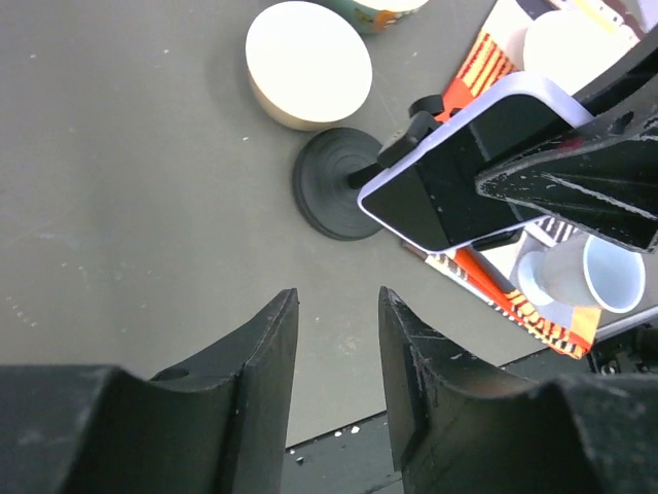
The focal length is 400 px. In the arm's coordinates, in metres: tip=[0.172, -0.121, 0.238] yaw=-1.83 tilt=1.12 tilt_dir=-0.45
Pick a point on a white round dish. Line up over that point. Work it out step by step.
White round dish: at (309, 64)
Going straight down, the gripper lands at: (247, 319)
Error right in the picture ≈ 0.034 m
Error up in the picture ≈ 0.219 m
Picture right, in the arm's axes = (cos(yaw), sin(yaw)) = (cos(-1.83), sin(-1.83)) = (-0.256, -0.967)
Picture up, in the arm's axes = (-sin(yaw), cos(yaw)) = (0.967, -0.256)
Move = error right × picture right + error up × picture up = 0.034 × (-0.256, -0.967) + 0.219 × (0.967, -0.256) = (0.203, -0.089) m
New position = tip + move = (0.172, -0.121) + (0.203, -0.089) = (0.375, -0.210) m
Length of the move = √(0.203² + (-0.089)²) = 0.222 m
Lined up before the move (within 0.02 m)? 0.222 ≥ 0.02, so no
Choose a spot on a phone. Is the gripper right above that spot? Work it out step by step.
Phone: at (463, 175)
Going straight down, the gripper lands at: (247, 319)
Error right in the picture ≈ 0.076 m
Error up in the picture ≈ 0.066 m
Picture right, in the arm's axes = (cos(yaw), sin(yaw)) = (cos(-1.83), sin(-1.83)) = (-0.256, -0.967)
Picture up, in the arm's axes = (-sin(yaw), cos(yaw)) = (0.967, -0.256)
Move = error right × picture right + error up × picture up = 0.076 × (-0.256, -0.967) + 0.066 × (0.967, -0.256) = (0.044, -0.090) m
New position = tip + move = (0.172, -0.121) + (0.044, -0.090) = (0.216, -0.211) m
Length of the move = √(0.044² + (-0.090)²) = 0.100 m
Lined up (within 0.02 m)? 0.100 ≥ 0.02, so no
